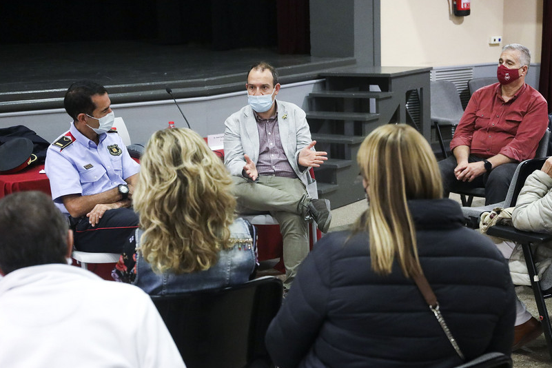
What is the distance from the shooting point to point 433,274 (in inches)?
49.9

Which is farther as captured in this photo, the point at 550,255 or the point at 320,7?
the point at 320,7

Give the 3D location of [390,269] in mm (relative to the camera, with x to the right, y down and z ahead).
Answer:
(228, 170, 1245)

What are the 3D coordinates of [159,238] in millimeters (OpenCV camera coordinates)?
(-322, 150, 1741)

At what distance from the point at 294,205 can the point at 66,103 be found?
1.19 meters

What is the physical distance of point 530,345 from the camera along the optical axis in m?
2.65

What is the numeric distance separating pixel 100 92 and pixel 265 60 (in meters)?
4.05

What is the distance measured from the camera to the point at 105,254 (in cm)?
272

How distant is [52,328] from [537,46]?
7.16 m

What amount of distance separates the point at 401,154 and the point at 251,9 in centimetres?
724

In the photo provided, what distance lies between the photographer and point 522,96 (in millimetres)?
3621

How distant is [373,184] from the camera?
134 centimetres

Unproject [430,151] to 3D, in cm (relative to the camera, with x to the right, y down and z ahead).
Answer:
(33, -7, 135)

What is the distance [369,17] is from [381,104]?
4.70 ft

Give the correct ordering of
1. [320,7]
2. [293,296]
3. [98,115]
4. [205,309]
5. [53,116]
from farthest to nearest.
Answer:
[320,7], [53,116], [98,115], [205,309], [293,296]

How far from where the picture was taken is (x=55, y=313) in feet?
3.48

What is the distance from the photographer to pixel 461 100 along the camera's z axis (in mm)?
6894

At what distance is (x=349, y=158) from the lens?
503 cm

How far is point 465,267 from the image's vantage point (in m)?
1.29

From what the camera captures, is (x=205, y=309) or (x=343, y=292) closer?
(x=343, y=292)

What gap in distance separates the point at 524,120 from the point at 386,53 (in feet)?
9.49

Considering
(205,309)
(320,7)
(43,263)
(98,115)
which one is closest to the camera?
(43,263)

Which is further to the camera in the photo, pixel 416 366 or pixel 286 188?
pixel 286 188
